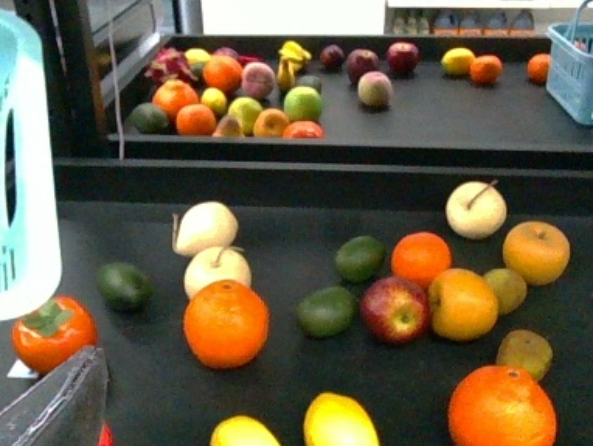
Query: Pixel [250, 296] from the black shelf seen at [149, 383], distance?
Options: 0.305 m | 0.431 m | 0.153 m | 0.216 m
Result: 0.153 m
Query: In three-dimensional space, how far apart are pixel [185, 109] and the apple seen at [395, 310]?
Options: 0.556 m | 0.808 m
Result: 0.808 m
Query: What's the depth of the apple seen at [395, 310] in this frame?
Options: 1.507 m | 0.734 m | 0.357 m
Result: 0.734 m
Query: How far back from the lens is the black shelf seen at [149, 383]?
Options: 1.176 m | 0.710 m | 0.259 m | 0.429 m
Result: 0.710 m
